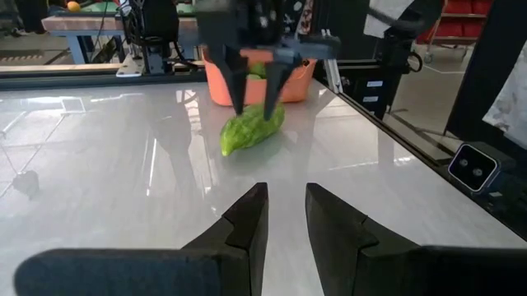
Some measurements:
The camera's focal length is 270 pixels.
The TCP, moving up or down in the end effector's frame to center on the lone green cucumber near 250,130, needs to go 3.7 cm down.
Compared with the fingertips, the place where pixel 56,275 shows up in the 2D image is lower.
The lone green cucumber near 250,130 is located 23.8 cm from the end effector's fingertips.
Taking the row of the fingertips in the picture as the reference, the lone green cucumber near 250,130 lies above it.
